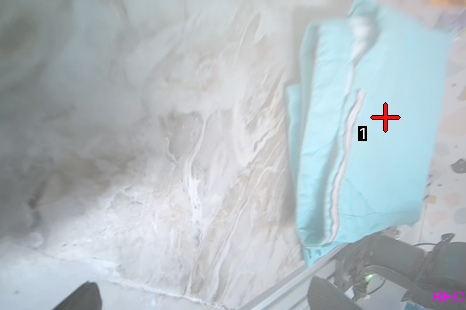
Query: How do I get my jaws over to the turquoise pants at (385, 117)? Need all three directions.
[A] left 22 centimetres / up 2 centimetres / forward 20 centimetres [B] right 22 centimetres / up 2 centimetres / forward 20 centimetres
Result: [B] right 22 centimetres / up 2 centimetres / forward 20 centimetres
